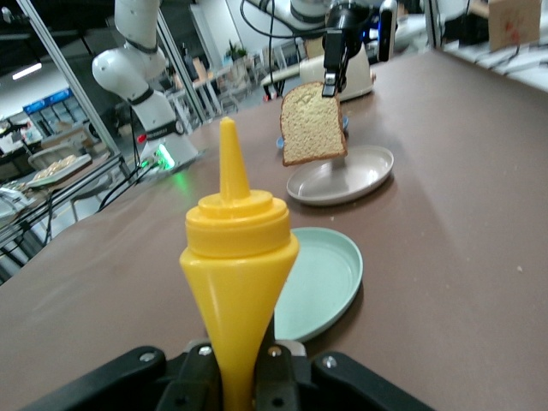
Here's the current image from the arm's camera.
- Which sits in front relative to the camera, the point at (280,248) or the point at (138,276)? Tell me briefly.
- Closer: the point at (280,248)
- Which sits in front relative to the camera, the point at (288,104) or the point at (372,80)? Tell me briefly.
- Closer: the point at (288,104)
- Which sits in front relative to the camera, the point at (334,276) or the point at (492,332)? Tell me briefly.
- Closer: the point at (492,332)
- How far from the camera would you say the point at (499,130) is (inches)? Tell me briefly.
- About 23.1 in from the camera.
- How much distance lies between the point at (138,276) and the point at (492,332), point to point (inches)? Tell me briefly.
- Somewhere around 20.2 in.
